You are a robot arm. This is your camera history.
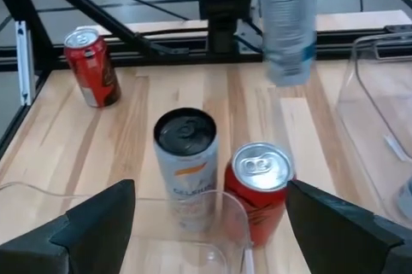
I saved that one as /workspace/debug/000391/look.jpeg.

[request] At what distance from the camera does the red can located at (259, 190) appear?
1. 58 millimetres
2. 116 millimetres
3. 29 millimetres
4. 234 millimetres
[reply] 4. 234 millimetres
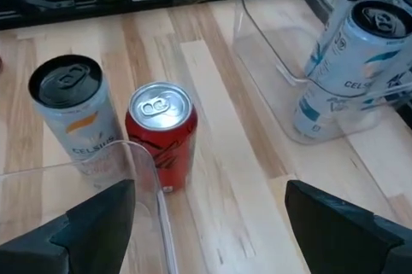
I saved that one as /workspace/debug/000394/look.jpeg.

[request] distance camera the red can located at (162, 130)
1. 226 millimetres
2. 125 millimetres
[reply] 1. 226 millimetres
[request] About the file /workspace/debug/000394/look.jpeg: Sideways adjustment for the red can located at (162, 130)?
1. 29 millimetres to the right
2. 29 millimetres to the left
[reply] 2. 29 millimetres to the left
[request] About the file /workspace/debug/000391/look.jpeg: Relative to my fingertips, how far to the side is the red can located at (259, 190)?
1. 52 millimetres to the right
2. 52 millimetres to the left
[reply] 1. 52 millimetres to the right
